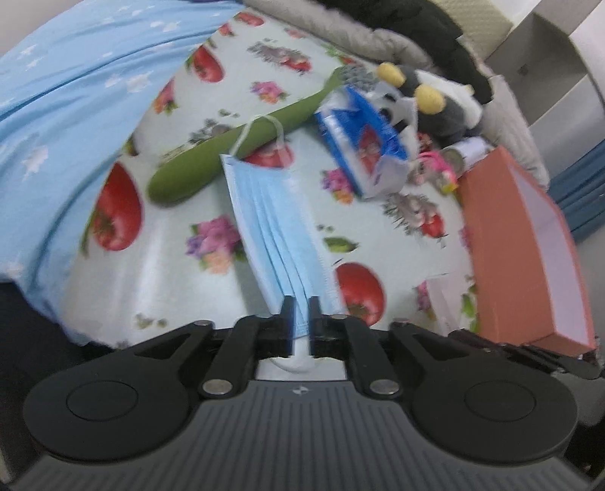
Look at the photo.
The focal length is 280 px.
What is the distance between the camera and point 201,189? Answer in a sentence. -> The distance between the lens and point 201,189 is 263 millimeters.
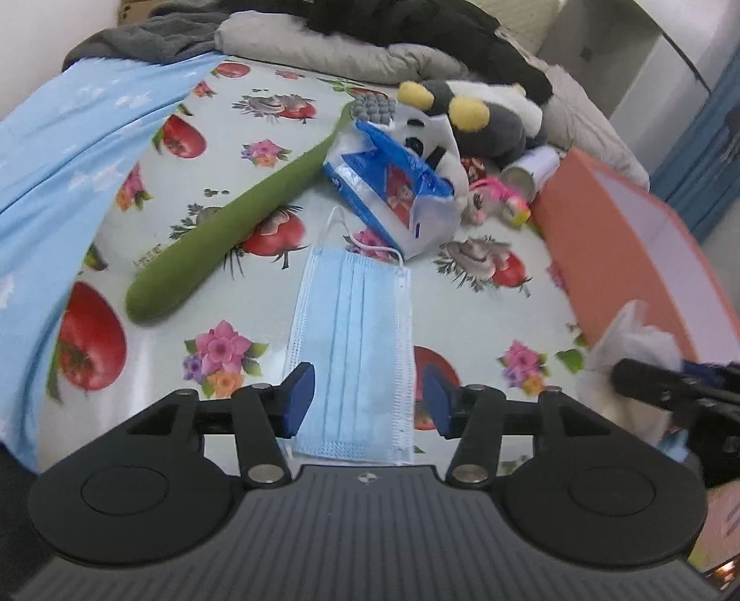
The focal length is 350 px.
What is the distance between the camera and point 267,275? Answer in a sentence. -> The distance between the lens and point 267,275 is 273 millimeters.
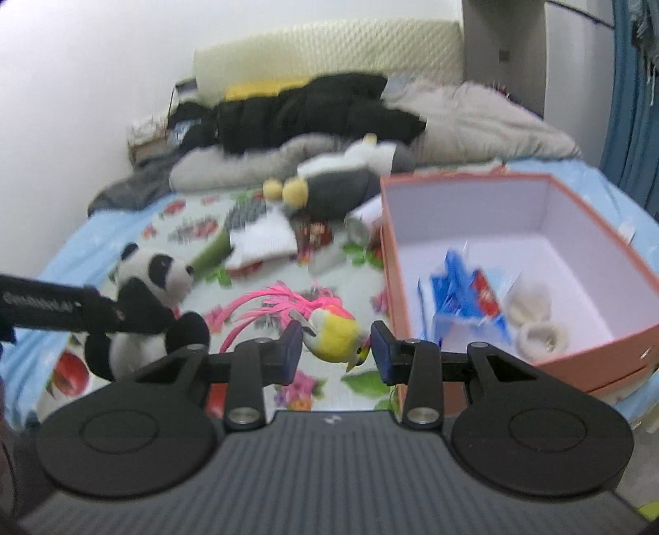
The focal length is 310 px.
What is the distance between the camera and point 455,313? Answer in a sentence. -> The distance between the lens and point 455,313 is 294 millimeters.
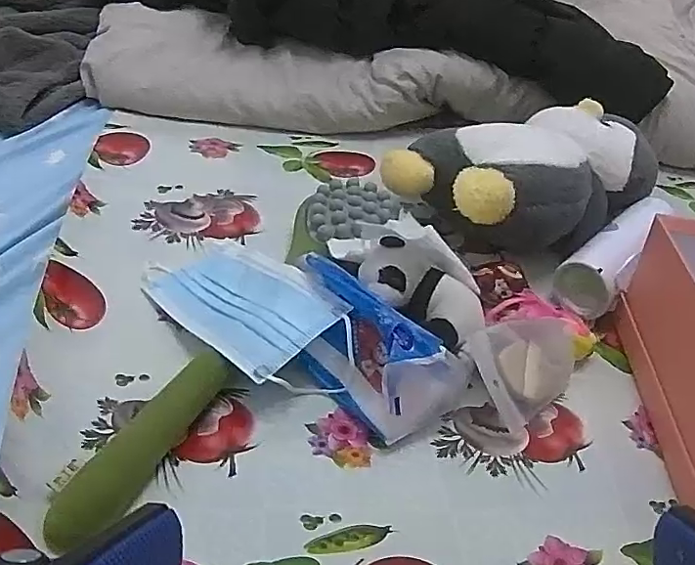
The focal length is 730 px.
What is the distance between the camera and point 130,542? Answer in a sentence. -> The distance between the lens and point 130,542 is 113 millimeters.
